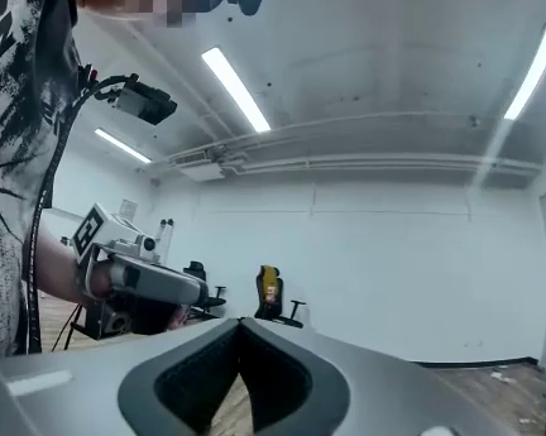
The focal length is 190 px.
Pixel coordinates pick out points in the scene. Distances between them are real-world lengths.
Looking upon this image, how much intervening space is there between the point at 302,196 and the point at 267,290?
5.554ft

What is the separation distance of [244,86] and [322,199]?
2.087m

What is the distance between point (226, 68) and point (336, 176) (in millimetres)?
2348

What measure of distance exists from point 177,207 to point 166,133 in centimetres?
204.7

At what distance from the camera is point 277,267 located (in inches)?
123.68

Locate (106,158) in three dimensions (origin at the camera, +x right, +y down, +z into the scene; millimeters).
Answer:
(-4247, -1622, 3719)

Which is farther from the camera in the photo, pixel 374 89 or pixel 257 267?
pixel 257 267

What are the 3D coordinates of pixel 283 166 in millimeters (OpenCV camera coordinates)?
(194, -891, 3247)

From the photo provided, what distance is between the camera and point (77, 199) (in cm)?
305.8

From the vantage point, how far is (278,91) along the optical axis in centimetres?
241.7

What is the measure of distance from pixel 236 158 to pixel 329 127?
65.71 inches

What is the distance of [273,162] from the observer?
329.2cm

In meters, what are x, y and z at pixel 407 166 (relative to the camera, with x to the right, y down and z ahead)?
(2.079, -0.792, 2.656)

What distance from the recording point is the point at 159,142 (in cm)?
321.3

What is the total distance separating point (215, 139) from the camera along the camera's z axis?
10.502ft

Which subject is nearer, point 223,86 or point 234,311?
point 223,86

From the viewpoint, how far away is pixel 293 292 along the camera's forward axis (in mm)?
2915

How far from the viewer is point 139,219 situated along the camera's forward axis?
461.8cm

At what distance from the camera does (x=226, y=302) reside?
10.657ft

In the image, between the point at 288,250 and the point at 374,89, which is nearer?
the point at 374,89

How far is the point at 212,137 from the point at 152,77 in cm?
138.6
